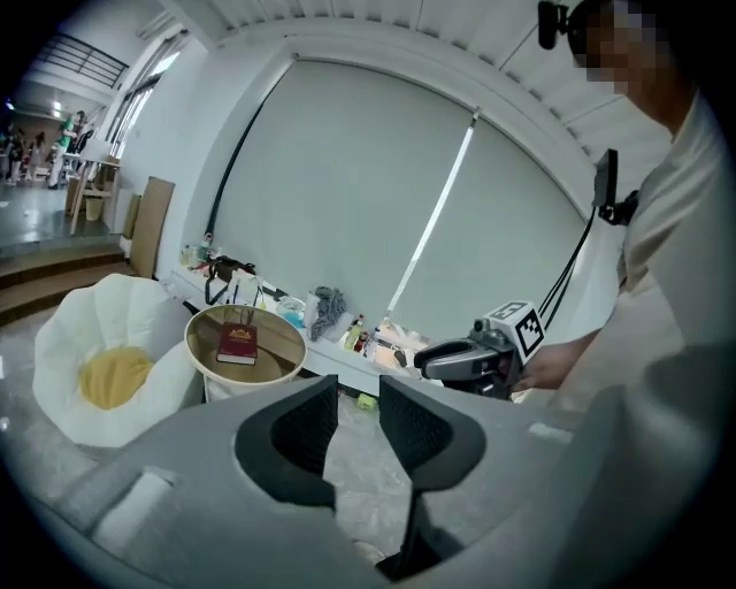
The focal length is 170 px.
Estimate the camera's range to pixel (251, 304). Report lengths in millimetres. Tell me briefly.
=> Measured from the camera, pixel (251, 304) is 1115 mm away.
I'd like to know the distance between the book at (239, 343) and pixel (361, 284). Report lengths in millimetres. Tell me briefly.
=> distance from the book at (239, 343) to pixel (361, 284) is roughly 864 mm
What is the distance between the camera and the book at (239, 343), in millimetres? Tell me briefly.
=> From where the picture was taken, the book at (239, 343) is about 634 mm away.
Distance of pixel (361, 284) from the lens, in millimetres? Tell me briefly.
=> Pixel (361, 284) is at a depth of 1276 mm.
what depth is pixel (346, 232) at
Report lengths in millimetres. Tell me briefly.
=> The distance from the camera to pixel (346, 232) is 1209 mm.
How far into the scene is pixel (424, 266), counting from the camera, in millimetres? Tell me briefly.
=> The distance from the camera to pixel (424, 266) is 1236 mm.
